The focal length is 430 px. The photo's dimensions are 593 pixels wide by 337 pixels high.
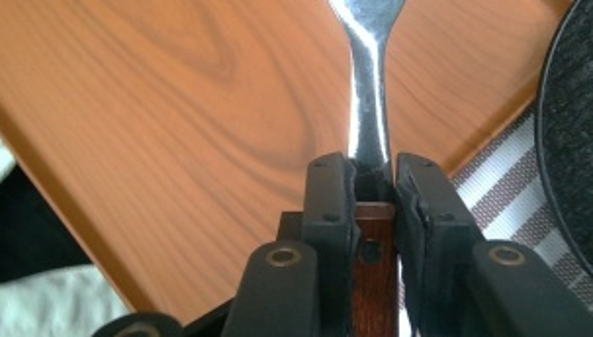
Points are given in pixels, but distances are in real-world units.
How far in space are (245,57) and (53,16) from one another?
12.7 cm

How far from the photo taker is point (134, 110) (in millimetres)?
251

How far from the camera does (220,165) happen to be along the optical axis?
23.5 centimetres

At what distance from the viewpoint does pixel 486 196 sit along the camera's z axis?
202mm

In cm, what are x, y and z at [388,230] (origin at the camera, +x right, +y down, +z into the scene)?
(2.0, 1.4, 9.3)

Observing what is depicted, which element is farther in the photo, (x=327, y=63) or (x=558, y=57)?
(x=327, y=63)

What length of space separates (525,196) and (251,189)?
139 mm

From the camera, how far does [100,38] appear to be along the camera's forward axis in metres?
0.261

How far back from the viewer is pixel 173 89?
24.7cm

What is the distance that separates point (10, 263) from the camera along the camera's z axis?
280mm

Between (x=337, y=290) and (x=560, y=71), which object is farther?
(x=560, y=71)

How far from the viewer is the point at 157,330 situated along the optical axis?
59 millimetres

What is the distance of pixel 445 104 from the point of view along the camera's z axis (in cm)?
20.9

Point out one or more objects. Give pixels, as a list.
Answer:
- wooden-handled fork [368, 53]

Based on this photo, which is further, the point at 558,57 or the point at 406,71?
the point at 406,71

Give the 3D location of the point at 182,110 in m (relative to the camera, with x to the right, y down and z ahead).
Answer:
(-0.063, -0.032, 0.244)

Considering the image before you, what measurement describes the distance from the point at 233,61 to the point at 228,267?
112 mm

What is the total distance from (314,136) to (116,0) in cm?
14.7
